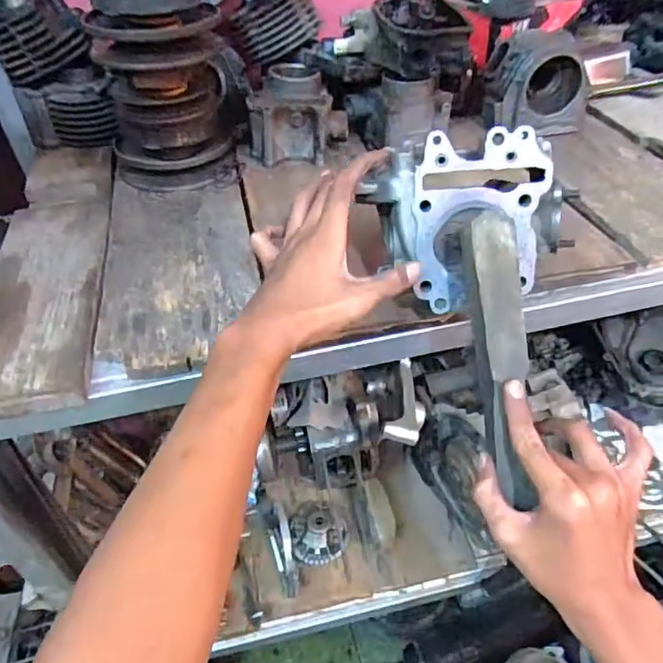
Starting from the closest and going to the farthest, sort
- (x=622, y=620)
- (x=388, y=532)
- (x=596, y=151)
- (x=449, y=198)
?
1. (x=622, y=620)
2. (x=449, y=198)
3. (x=596, y=151)
4. (x=388, y=532)

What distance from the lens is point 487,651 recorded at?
111.4 centimetres

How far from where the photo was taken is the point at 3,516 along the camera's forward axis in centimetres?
54.3

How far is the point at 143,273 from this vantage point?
0.553 metres

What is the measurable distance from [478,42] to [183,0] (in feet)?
1.430

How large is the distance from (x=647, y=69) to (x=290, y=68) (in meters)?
0.554

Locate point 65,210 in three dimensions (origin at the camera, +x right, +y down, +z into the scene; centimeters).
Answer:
(-29.3, -13.3, 63.1)

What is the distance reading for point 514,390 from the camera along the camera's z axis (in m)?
0.395

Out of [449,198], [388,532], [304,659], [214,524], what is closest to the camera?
[214,524]

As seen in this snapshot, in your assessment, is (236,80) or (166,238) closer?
(166,238)

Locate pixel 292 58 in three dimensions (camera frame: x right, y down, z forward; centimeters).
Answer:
(-5.0, -35.6, 74.8)

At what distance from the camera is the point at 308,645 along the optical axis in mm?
1259

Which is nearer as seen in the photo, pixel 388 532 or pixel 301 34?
pixel 301 34

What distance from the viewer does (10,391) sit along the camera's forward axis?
43.6cm

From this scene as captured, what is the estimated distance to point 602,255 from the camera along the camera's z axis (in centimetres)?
53.1

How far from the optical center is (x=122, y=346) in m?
0.479

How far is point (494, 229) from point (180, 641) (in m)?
0.313

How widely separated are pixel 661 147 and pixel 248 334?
620mm

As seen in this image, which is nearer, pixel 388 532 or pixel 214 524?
pixel 214 524

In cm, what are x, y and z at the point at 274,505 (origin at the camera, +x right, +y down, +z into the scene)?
(-9.8, 29.9, 98.2)

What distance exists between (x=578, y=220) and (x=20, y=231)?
576mm

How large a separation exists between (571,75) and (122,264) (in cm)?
61.1

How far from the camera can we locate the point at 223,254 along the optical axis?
0.576 metres
